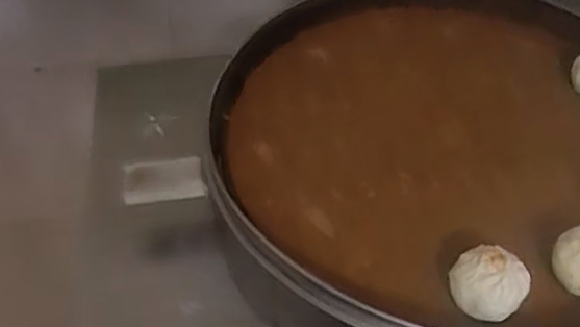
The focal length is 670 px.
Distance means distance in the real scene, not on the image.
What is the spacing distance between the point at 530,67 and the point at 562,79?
0.039 meters

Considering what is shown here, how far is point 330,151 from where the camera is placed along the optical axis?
26.19 inches

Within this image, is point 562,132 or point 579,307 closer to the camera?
point 579,307

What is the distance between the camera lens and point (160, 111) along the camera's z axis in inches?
43.65

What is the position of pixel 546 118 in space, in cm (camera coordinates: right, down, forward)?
(26.6, -4.7, 68.7)

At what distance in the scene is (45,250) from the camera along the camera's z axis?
167.8 cm

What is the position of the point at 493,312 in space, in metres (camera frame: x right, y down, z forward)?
(0.162, 0.118, 0.535)

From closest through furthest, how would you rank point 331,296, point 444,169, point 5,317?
1. point 331,296
2. point 444,169
3. point 5,317

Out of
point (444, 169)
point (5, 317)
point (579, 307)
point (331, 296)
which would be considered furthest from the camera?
point (5, 317)

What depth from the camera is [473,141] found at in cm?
67.9

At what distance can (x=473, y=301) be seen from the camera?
531 millimetres

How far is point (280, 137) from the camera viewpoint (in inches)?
25.72

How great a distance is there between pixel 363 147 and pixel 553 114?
0.671ft

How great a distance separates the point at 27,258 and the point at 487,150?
1.343 meters

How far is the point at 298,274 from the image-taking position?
0.551m

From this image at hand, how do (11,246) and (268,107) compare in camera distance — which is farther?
(11,246)

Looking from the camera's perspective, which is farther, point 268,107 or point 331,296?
point 268,107

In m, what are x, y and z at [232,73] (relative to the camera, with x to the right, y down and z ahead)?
(-0.061, -0.096, 0.716)

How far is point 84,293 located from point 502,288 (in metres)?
1.289

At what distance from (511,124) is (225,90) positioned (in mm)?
298

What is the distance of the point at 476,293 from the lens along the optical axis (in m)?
0.528

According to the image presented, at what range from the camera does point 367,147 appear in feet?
2.206

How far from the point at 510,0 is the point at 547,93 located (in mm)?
209
